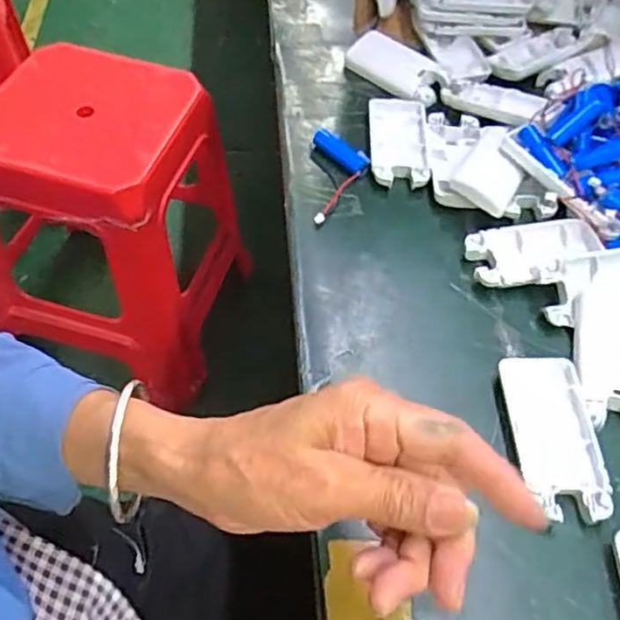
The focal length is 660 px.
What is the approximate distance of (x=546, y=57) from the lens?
21.27 inches

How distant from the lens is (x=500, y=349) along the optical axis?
1.352ft

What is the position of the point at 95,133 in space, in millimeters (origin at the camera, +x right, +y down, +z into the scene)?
(-302, -250, 917)

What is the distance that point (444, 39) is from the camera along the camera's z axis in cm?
56.5

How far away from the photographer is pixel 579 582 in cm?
33.4

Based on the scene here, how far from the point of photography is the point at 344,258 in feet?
1.462

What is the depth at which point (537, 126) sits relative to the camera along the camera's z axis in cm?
47.6

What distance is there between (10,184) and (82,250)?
1.608 ft

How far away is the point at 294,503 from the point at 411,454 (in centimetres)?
5.2

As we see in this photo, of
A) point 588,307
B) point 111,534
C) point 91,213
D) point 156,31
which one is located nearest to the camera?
point 588,307

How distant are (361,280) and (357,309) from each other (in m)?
0.023

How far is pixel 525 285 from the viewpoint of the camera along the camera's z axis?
1.426ft

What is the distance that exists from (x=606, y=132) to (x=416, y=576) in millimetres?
359

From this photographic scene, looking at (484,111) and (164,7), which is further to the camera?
(164,7)

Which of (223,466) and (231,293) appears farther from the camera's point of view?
(231,293)

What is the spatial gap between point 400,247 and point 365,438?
0.707 ft

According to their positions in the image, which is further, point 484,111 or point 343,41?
point 343,41

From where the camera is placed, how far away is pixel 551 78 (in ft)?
1.796

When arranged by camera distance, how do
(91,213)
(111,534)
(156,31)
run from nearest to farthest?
1. (111,534)
2. (91,213)
3. (156,31)

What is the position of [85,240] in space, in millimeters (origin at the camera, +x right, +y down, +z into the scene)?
(-464, -147, 1356)

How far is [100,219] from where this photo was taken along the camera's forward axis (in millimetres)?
872

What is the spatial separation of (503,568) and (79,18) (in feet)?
7.081

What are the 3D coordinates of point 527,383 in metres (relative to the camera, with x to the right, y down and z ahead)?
(0.128, 0.042, 0.387)
